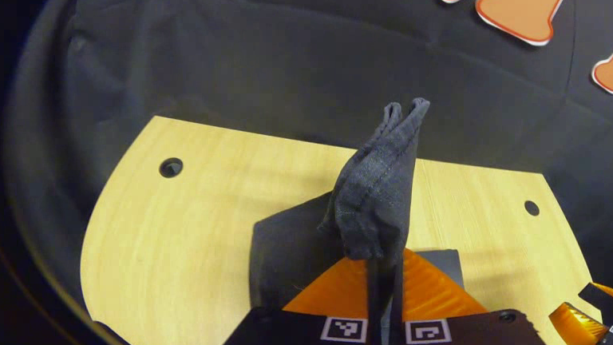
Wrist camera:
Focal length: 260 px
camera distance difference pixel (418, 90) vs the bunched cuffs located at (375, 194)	329 millimetres
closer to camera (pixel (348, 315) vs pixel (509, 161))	Pixel (348, 315)
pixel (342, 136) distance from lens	615 millimetres
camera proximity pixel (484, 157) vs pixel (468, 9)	Pixel (468, 9)
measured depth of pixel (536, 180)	603 millimetres
